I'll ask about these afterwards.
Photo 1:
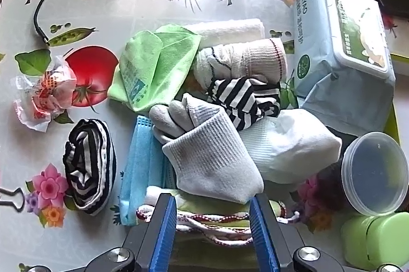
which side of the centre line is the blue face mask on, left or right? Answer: Left
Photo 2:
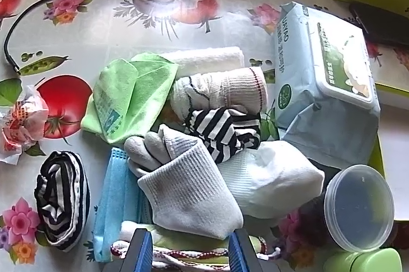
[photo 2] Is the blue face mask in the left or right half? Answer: Left
